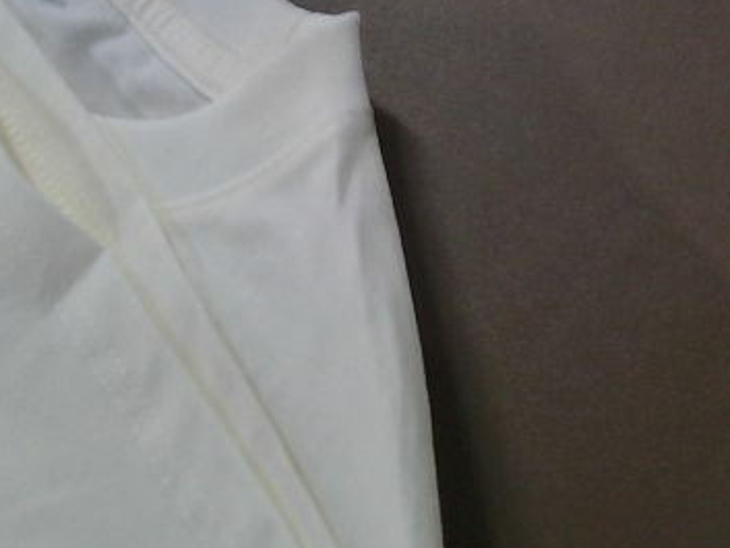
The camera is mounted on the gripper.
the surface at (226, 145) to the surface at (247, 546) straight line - 3.6 inches
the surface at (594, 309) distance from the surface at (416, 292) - 1.5 inches
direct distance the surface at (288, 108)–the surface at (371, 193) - 1.3 inches
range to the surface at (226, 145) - 8.9 inches
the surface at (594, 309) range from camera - 8.2 inches
